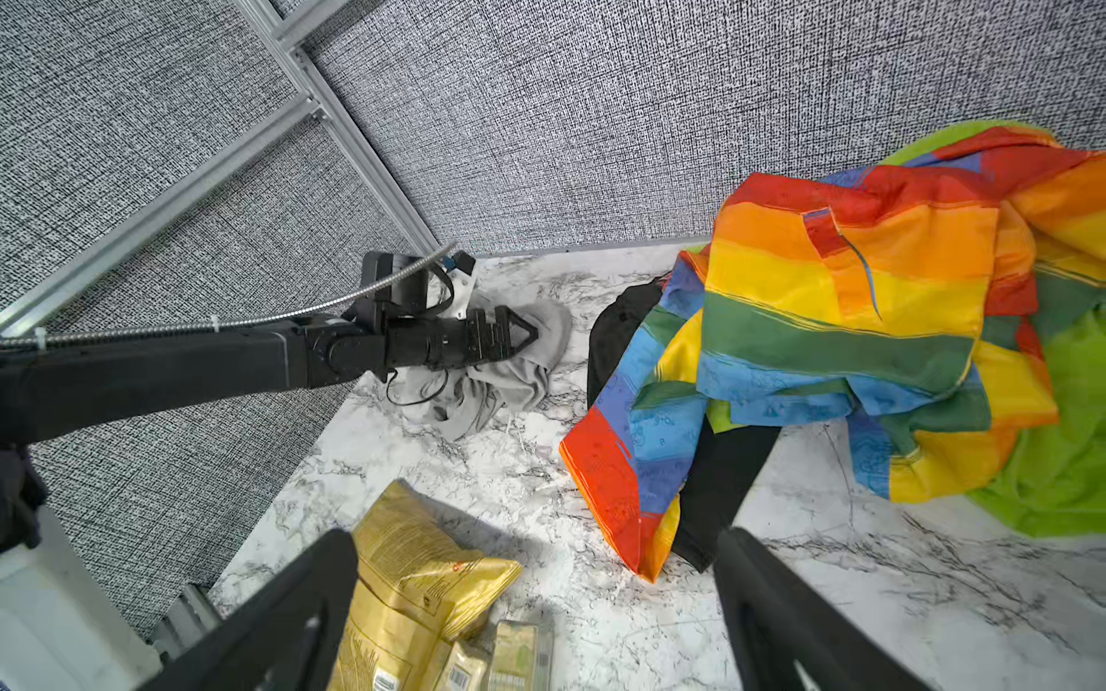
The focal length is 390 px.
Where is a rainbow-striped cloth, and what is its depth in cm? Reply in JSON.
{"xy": [854, 300], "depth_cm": 32.5}
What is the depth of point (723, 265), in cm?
37.7
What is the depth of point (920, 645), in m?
0.264
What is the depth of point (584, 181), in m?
0.672
